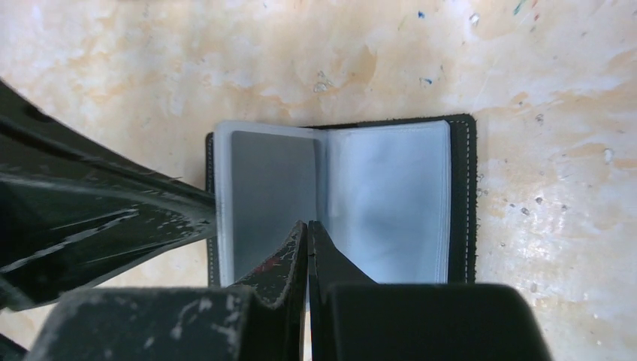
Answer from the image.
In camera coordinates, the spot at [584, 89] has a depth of 0.140 m.
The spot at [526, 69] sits 0.148 m from the camera.
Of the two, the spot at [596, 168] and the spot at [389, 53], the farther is the spot at [389, 53].
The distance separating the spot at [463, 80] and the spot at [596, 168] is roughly 0.069 m.
